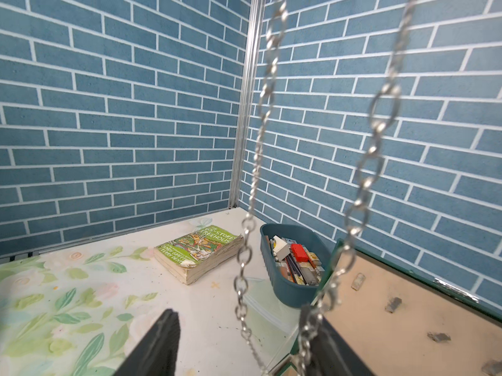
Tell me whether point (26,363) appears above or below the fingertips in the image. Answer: Below.
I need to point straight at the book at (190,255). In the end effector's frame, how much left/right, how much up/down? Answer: Left: 0.106m, down: 0.255m.
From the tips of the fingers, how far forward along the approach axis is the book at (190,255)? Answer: 0.325m.
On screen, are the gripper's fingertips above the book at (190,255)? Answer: No.
